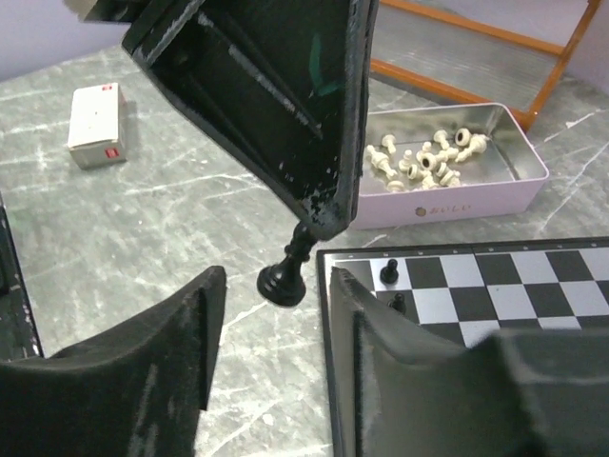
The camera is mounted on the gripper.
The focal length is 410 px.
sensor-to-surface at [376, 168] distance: 455mm
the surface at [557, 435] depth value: 39mm
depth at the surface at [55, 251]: 397mm
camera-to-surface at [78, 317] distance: 356mm
